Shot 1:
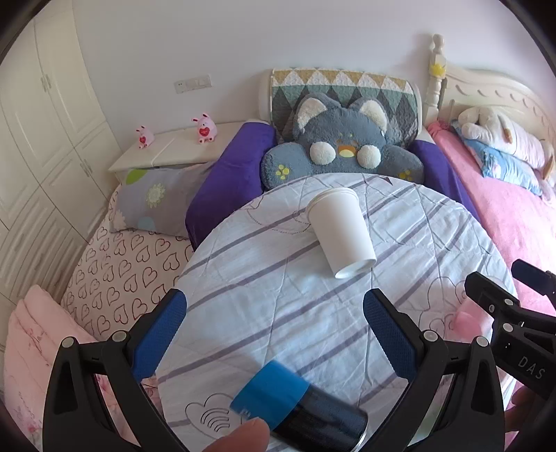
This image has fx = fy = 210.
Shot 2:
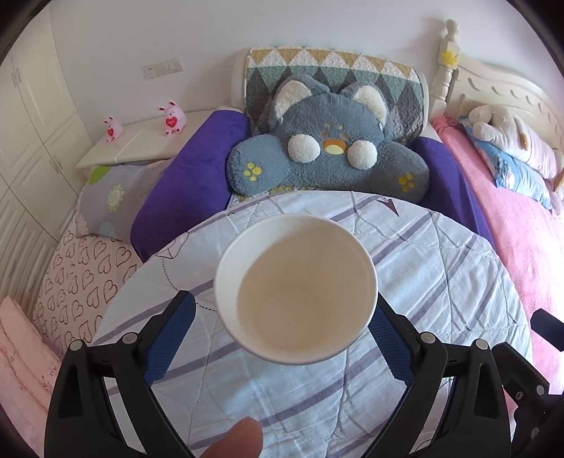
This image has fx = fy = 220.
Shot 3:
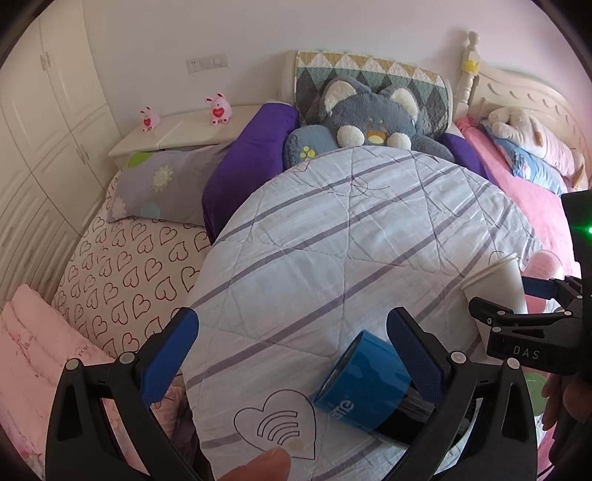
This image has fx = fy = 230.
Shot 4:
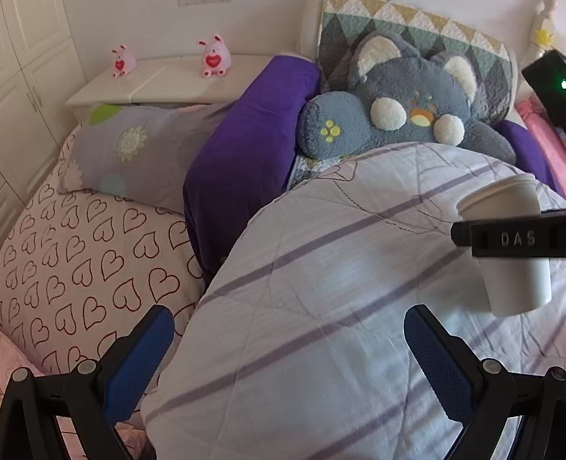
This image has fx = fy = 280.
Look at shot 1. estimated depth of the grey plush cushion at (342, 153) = 737 mm.
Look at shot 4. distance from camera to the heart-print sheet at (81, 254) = 683 mm.
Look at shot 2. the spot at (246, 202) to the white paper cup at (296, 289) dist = 144 mm.
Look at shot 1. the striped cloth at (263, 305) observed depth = 238 mm.
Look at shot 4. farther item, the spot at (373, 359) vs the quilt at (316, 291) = The quilt at (316, 291).
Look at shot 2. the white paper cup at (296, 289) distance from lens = 132 mm.
